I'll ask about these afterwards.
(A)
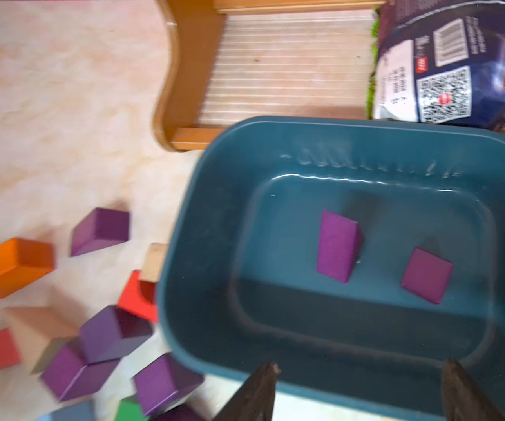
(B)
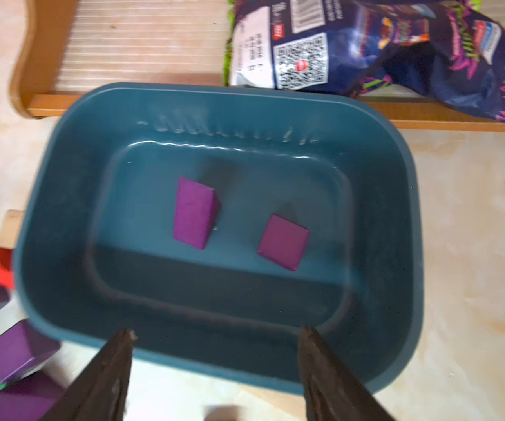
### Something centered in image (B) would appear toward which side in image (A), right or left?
right

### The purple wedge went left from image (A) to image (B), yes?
yes

